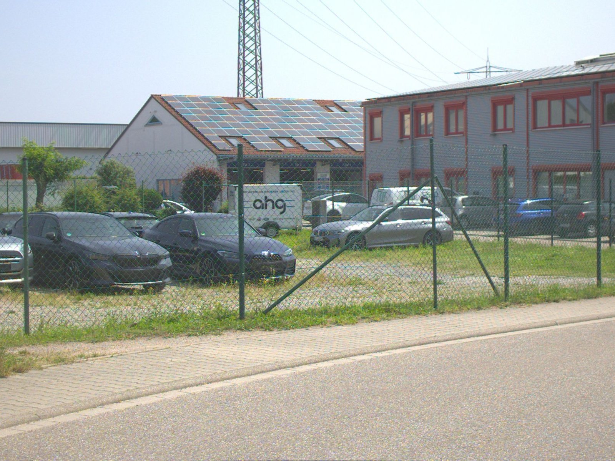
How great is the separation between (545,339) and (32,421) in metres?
6.96

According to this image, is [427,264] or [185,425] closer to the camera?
[185,425]

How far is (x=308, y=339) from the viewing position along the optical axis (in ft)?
43.4

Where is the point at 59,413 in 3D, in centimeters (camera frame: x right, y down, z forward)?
(-167, 123, 886)

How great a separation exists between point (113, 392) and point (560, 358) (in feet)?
15.4

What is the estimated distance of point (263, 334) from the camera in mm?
13557

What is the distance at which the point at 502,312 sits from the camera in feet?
53.5

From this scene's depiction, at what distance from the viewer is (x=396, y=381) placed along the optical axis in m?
10.8

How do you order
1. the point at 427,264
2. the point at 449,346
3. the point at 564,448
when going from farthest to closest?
the point at 427,264, the point at 449,346, the point at 564,448

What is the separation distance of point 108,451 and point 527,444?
2601mm

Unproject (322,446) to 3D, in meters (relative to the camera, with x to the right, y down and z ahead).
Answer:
(0.09, 1.32, 8.09)

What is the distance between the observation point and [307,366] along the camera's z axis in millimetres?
11475

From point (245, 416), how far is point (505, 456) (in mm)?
2005

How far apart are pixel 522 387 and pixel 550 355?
2.01 m

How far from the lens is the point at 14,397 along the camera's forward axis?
31.1ft

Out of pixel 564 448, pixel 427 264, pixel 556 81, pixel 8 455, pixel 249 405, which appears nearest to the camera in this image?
pixel 8 455

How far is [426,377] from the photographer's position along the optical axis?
1114 cm

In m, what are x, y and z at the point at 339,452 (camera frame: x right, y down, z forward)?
(0.19, 1.32, 7.90)

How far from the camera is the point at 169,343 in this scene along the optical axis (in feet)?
42.4

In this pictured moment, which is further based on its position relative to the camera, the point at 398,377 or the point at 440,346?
the point at 440,346

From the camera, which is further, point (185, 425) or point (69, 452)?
point (185, 425)

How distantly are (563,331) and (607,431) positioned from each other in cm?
603

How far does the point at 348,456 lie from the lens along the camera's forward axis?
25.9ft
